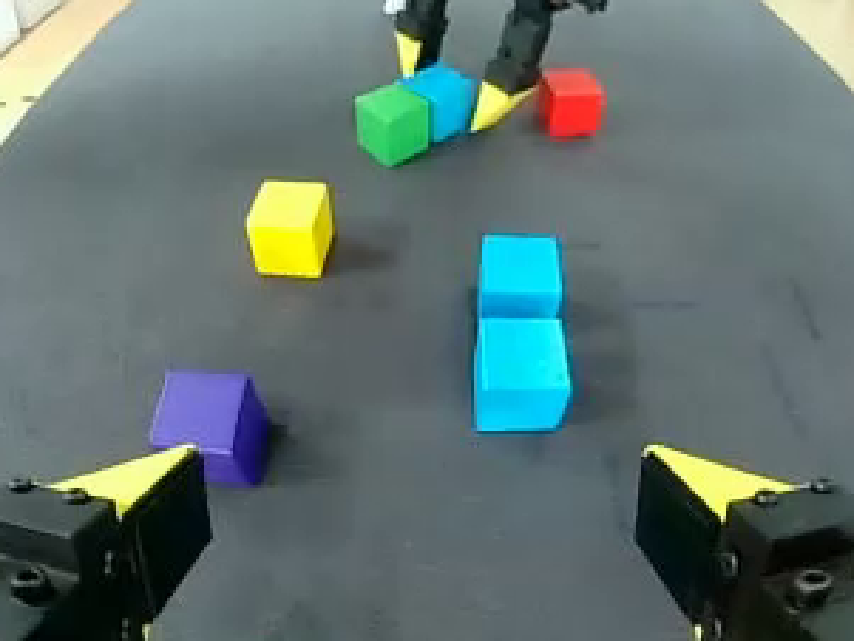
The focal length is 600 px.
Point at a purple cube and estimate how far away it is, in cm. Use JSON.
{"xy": [208, 409], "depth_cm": 18.0}
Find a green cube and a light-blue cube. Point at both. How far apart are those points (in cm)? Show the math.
Green cube: at (390, 112), depth ≈ 30.9 cm
Light-blue cube: at (523, 367), depth ≈ 19.7 cm
Offset in the image plane ≈ 12.4 cm
Depth offset = 30.9 − 19.7 = 11.2 cm
Straight-line distance = √(offset in the image plane² + depth offset²) = √(12.4² + 11.2²) = 16.7 cm
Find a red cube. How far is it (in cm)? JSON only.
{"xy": [574, 97], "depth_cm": 33.0}
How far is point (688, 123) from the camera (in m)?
0.365
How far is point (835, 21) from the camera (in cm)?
267.6
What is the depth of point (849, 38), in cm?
251.3
